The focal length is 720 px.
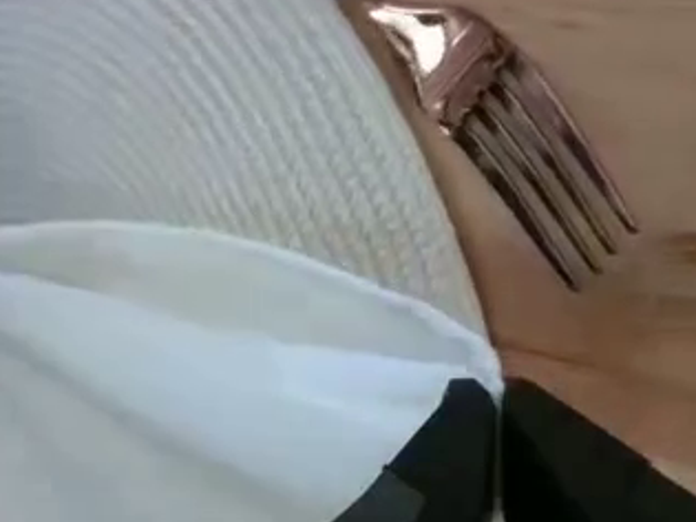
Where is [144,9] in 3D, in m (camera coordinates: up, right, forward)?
(0.065, -0.052, 0.199)

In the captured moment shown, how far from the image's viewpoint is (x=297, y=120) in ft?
0.569

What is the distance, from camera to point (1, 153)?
0.257m

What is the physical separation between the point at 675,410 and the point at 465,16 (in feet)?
0.286

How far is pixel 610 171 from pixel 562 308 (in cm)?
2.9

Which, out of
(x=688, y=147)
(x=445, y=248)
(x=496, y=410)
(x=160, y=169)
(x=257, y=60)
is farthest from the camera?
(x=160, y=169)

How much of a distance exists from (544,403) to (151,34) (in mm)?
153

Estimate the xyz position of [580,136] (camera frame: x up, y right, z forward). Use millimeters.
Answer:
(24, 44, 132)

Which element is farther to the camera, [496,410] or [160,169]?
[160,169]

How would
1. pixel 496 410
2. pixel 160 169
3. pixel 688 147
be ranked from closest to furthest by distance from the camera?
pixel 496 410 < pixel 688 147 < pixel 160 169

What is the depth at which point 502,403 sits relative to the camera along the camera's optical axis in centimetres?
9.3

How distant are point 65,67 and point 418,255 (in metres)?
0.131

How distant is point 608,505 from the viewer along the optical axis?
0.207 ft

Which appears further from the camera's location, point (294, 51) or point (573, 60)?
point (294, 51)

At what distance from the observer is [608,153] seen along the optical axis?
5.08 inches

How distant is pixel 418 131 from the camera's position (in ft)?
0.506

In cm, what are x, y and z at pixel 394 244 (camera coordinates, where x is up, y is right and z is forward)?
(0.4, 1.1, 16.2)

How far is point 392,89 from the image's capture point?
15.6cm

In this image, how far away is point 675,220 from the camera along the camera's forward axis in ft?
0.406

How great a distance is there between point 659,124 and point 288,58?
3.42 inches

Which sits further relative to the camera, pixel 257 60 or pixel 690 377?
pixel 257 60

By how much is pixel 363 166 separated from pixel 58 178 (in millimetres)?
120

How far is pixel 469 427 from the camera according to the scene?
84 millimetres
